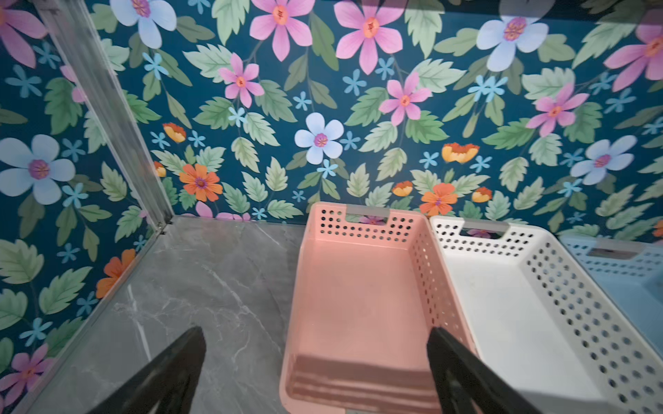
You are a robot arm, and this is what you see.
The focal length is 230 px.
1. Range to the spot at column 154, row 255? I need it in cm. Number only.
43.0
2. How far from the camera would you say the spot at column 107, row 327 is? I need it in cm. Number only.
33.4
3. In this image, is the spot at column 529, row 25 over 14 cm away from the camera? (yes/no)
Yes
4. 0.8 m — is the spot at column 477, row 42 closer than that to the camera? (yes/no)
Yes
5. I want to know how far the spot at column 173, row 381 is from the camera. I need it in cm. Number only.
7.2
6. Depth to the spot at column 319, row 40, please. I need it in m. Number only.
0.329
